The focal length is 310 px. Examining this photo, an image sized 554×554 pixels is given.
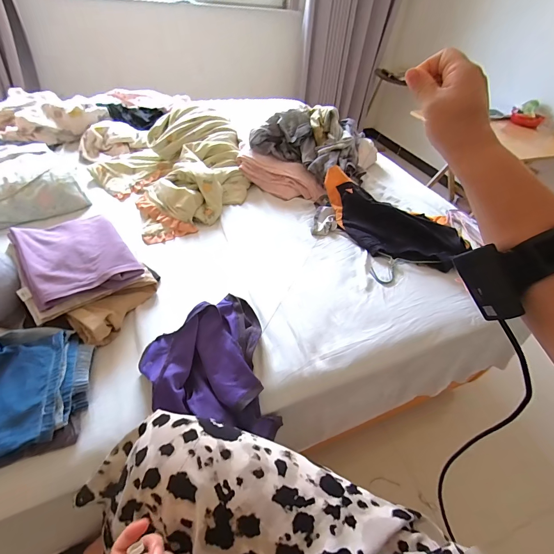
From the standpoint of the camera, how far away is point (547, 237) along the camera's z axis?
0.272 metres

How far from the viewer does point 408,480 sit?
3.384 ft

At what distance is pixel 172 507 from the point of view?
369 millimetres

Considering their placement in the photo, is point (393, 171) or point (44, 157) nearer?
point (44, 157)

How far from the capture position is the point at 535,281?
27.4cm

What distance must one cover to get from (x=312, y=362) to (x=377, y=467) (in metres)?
0.706

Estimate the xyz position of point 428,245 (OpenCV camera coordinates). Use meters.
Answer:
(0.441, -0.091, 0.901)

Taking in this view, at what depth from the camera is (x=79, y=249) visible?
0.660m

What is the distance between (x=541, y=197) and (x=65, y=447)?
70.3cm

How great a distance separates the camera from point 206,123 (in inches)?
45.30

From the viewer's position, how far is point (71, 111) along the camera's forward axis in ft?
4.184

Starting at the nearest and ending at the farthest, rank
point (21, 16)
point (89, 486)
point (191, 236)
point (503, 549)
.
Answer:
point (89, 486) → point (191, 236) → point (503, 549) → point (21, 16)

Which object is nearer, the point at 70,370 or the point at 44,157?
the point at 70,370

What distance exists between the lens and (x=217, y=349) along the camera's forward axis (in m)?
0.585

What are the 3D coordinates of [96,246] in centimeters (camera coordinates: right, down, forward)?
(-39.5, -6.8, 67.8)

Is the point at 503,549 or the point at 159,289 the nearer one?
the point at 159,289

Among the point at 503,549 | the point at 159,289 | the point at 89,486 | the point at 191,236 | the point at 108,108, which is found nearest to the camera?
the point at 89,486

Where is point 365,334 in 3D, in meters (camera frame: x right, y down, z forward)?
(0.202, 0.132, 0.712)

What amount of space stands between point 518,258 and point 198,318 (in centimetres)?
49.5

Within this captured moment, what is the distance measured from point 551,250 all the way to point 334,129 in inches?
41.59

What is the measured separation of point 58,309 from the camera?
0.608 metres

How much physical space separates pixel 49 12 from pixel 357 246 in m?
2.507

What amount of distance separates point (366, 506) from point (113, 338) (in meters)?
0.542
